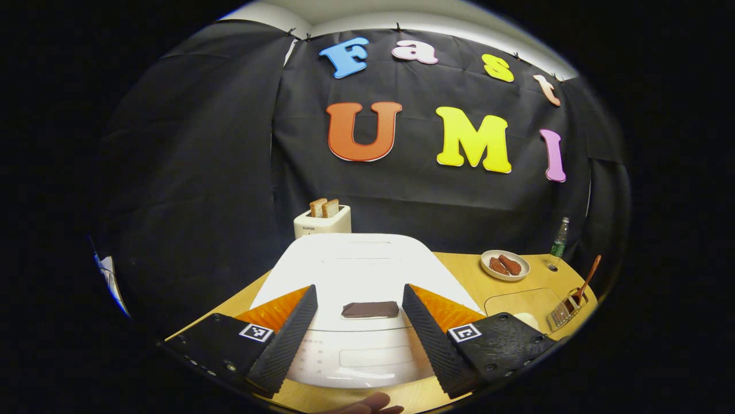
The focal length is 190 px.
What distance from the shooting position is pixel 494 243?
651 mm

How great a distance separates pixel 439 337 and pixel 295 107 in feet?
3.025

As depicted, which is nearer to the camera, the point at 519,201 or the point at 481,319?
the point at 481,319

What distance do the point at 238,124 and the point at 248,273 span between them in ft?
2.429

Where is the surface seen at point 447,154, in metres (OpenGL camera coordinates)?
(0.308, 0.246, -0.625)

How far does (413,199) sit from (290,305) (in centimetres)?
63.8

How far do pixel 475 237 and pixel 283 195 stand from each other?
868 millimetres

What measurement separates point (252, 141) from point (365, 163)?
0.493 meters

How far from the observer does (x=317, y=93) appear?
2.092 ft

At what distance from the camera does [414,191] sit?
678 millimetres

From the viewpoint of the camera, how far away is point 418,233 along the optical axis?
709 millimetres

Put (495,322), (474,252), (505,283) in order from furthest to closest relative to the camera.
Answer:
(474,252), (505,283), (495,322)

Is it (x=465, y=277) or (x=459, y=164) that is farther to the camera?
(x=459, y=164)

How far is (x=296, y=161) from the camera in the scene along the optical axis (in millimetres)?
719

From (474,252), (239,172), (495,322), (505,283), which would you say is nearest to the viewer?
(495,322)

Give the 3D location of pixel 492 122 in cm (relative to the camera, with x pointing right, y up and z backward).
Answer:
(52.3, 42.1, -54.5)

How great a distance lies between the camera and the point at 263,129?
2.046ft

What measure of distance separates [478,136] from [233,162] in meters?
0.977

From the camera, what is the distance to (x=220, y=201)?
537mm

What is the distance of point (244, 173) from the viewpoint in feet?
1.994

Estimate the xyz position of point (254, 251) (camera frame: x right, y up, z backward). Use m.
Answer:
(-0.512, -0.206, -0.700)

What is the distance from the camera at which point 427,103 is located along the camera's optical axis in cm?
59.2
